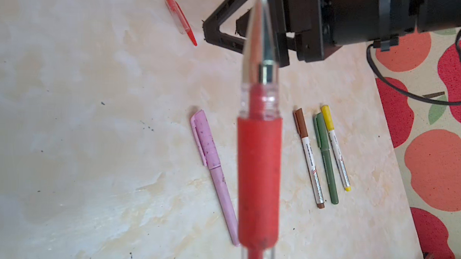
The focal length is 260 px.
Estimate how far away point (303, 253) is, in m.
0.337
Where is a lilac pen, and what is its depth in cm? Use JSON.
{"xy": [198, 121], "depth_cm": 26.3}
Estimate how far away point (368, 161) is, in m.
0.524
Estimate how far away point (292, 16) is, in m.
0.169
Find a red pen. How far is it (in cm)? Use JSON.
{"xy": [175, 10], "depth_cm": 28.2}
